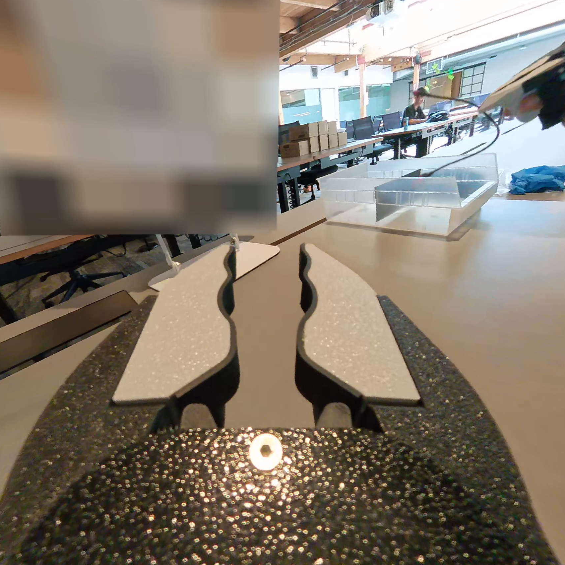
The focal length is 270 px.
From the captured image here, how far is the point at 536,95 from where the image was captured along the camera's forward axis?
37.3 cm

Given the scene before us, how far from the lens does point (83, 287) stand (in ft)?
7.203

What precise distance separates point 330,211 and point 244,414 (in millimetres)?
507

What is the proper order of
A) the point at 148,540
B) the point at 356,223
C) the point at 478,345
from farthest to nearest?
the point at 356,223
the point at 478,345
the point at 148,540

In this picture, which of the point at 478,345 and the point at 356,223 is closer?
the point at 478,345

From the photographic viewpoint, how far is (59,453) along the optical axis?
0.169ft

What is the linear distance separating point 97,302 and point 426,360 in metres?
0.528

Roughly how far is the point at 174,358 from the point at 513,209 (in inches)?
27.16

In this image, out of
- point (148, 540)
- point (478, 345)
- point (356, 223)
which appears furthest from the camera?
point (356, 223)

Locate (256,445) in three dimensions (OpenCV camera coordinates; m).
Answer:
(-0.005, 0.030, 0.052)

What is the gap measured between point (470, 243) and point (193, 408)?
19.96 inches

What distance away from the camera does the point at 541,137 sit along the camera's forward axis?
47.96 inches

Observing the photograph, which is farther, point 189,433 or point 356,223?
point 356,223

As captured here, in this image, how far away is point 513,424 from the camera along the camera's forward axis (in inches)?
7.83

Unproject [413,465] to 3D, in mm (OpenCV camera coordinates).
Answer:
(23, 32, 50)

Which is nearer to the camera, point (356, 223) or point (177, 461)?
point (177, 461)

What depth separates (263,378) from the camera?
10.32 inches

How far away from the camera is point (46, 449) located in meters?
0.052

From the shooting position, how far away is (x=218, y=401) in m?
0.074

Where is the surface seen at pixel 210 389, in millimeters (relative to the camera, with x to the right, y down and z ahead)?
(-19, 27, 69)

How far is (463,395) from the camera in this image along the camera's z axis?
0.216 ft

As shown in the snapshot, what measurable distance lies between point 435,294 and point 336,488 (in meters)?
0.343

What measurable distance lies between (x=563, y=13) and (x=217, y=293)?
7.528m
